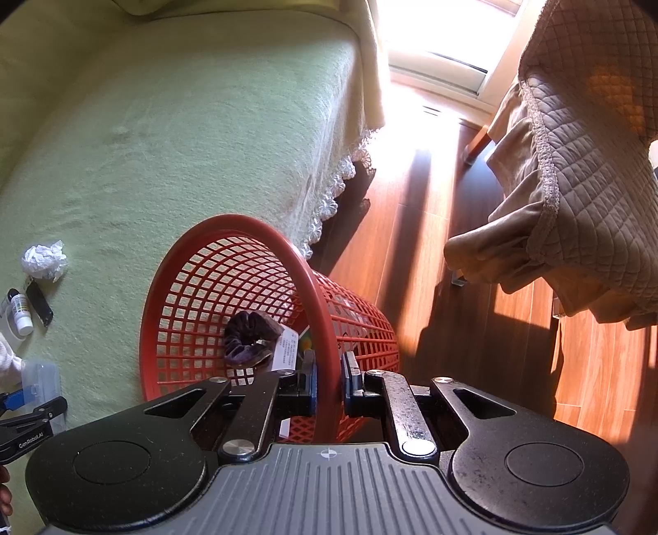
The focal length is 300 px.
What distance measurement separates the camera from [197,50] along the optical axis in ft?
1.183

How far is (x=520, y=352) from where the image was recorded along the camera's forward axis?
2.149 feet

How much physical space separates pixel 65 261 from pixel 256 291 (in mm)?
251

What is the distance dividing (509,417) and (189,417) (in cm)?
8.0

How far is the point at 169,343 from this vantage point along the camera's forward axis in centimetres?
20.9

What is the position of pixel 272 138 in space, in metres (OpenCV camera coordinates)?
(-0.058, -0.178, 0.329)

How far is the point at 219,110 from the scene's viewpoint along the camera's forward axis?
1.072ft

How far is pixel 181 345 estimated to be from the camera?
21.5 cm

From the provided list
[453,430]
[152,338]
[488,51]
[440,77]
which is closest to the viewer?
[453,430]

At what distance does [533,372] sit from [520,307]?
0.175 meters

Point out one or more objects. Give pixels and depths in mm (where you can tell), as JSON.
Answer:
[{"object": "dark scrunchie", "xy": [249, 338], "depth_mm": 224}, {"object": "red mesh basket", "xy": [181, 296]}, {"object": "medicine box", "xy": [288, 346]}, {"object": "quilted brown cover", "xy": [576, 173], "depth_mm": 292}, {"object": "wooden floor", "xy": [432, 255], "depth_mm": 703}]

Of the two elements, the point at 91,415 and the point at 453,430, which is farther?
the point at 91,415

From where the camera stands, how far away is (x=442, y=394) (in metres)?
0.080

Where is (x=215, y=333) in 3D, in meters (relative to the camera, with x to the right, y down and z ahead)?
(-0.082, 0.032, 0.229)

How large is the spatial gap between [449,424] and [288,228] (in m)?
0.363

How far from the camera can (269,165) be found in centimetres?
32.5

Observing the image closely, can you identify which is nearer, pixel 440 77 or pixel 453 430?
pixel 453 430

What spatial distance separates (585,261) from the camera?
0.329 meters
